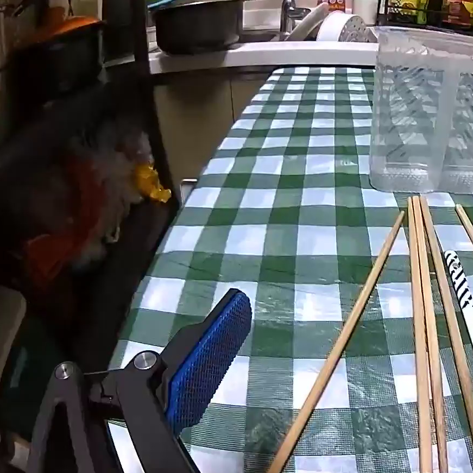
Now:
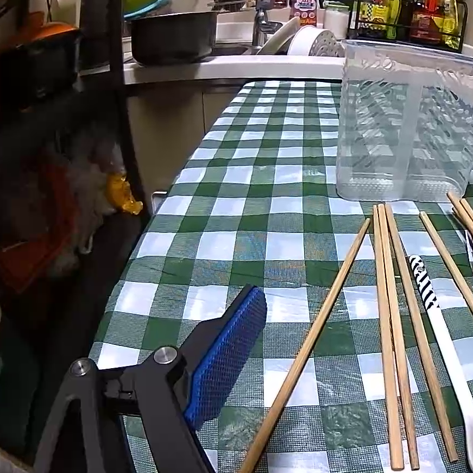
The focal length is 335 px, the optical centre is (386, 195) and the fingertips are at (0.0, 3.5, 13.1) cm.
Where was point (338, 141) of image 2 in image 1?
[371, 129]
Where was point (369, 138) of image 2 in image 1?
[403, 127]
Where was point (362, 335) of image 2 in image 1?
[395, 334]
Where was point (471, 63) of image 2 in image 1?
out of view
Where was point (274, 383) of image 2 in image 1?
[304, 384]
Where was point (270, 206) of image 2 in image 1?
[302, 197]
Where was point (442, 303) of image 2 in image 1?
out of view
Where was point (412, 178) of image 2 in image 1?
[448, 169]
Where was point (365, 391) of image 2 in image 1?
[396, 394]
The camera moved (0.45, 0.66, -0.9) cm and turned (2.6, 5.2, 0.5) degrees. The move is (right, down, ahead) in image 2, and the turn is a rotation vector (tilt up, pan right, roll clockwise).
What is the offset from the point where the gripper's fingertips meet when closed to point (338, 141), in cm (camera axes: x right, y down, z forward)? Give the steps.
Same point in image 1: (371, 129)
Lens distortion: small
With the camera's turn undone = (371, 129) rotated by (-2.6, -5.2, -0.5) degrees = (340, 144)
Disparity in y = 144 − 141 = 3 px, too small to triangulate
Estimated depth ≈ 31.4 cm
Right of the camera = (x − centre x) × depth / focal length = (338 − 386) × 31.4 / 335 = -4.5 cm
Down from the camera = (y − centre y) × depth / focal length = (141 − 195) × 31.4 / 335 = -5.1 cm
From the fingertips = (right, down, depth) − fingertips = (-4.5, -5.1, 31.4) − (0.0, 3.5, 13.1) = (-4.5, -8.6, 18.3) cm
Between the fingers? no
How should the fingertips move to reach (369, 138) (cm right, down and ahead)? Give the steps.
Same point in image 1: (403, 127)
Lens distortion: small
With the camera's turn undone = (403, 127) rotated by (-2.6, -5.2, -0.5) degrees = (372, 143)
Disparity in y = 143 − 138 = 5 px, too small to triangulate
Estimated depth ≈ 31.1 cm
Right of the camera = (x − centre x) × depth / focal length = (369 − 386) × 31.1 / 335 = -1.6 cm
Down from the camera = (y − centre y) × depth / focal length = (138 − 195) × 31.1 / 335 = -5.3 cm
From the fingertips = (right, down, depth) − fingertips = (-1.6, -5.3, 31.1) − (0.0, 3.5, 13.1) = (-1.6, -8.8, 18.0) cm
Between the fingers? no
